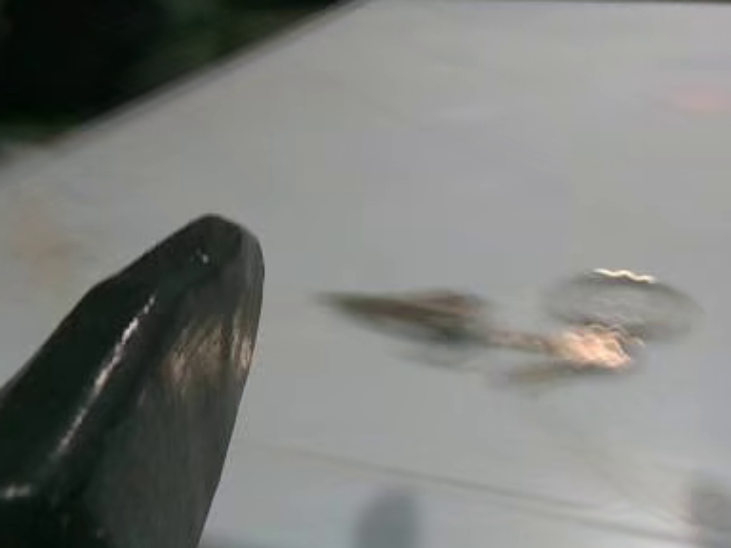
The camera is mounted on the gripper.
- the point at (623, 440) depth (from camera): 231 mm
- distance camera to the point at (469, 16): 867 mm
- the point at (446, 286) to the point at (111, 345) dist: 252 mm
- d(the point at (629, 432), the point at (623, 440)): 4 mm
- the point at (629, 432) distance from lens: 233 mm
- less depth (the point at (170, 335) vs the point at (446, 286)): the point at (170, 335)
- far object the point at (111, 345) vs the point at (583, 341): the point at (583, 341)
